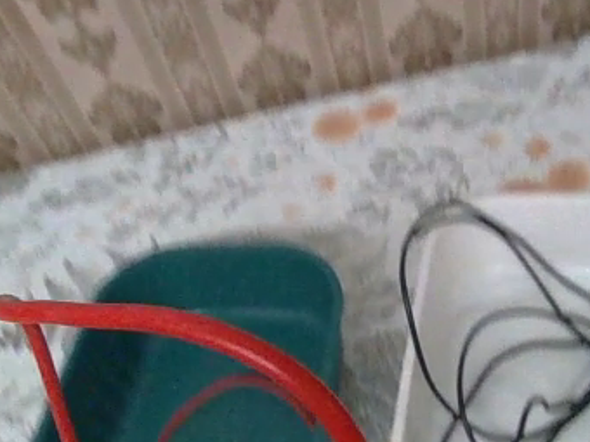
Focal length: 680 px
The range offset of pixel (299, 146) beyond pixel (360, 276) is 10.6 cm.
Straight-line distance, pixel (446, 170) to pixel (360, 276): 11.8 cm.
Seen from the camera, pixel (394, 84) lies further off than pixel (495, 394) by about 22.0 cm.
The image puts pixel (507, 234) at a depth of 43.3 cm.
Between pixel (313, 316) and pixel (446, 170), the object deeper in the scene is pixel (446, 170).
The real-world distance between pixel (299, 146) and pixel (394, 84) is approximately 11.0 cm.
